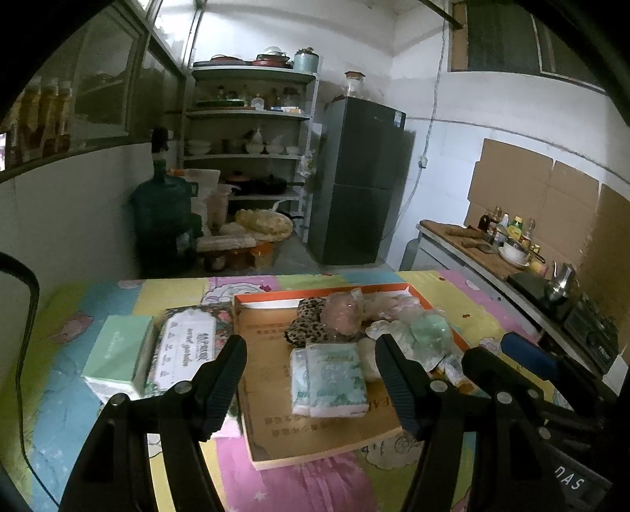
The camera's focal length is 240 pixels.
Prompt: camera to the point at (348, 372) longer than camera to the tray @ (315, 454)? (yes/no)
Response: Yes

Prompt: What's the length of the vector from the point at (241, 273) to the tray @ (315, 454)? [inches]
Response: Approximately 34.7 inches

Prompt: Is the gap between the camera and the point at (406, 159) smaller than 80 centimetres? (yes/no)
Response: No

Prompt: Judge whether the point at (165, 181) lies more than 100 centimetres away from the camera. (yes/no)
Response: No

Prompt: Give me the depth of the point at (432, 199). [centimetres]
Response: Approximately 172.5 centimetres

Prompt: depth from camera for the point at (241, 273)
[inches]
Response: Approximately 38.3 inches

